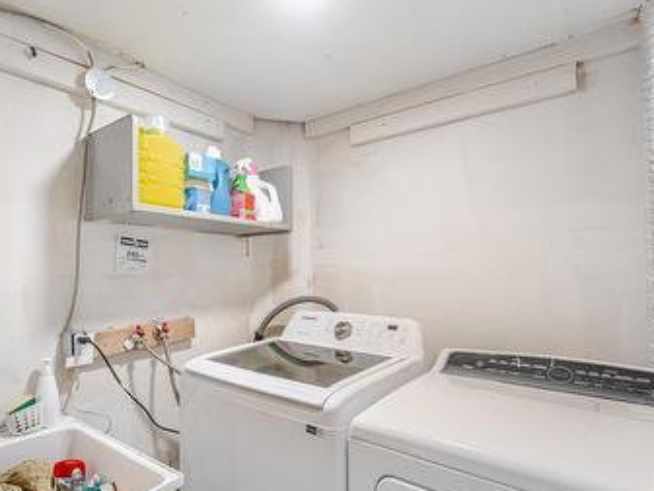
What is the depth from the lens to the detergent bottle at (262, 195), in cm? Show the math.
Opposite edges: (259, 175), (271, 222)
Physical size across the view ≈ 22.6 cm
Size in the image = √((271 - 259)² + (222 - 175)²) = 49 px
Focal length ≈ 440 px
Depth = focal length · physical size / size in the image = 440 · 22.6 / 49 = 202.9 cm
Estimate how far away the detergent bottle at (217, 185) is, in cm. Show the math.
Opposite edges: (216, 148), (222, 215)
Physical size across the view ≈ 28.7 cm
Size in the image = √((222 - 216)² + (215 - 148)²) = 67 px
Depth = focal length · physical size / size in the image = 440 · 28.7 / 67 = 188.5 cm
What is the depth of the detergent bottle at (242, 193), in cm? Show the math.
Opposite edges: (244, 158), (243, 219)
Physical size across the view ≈ 27.1 cm
Size in the image = √((244 - 243)² + (219 - 158)²) = 61 px
Depth = focal length · physical size / size in the image = 440 · 27.1 / 61 = 195.5 cm
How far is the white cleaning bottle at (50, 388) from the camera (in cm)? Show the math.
Opposite edges: (42, 360), (53, 424)
Physical size across the view ≈ 22.6 cm
Size in the image = √((53 - 42)² + (424 - 360)²) = 65 px
Depth = focal length · physical size / size in the image = 440 · 22.6 / 65 = 153.0 cm
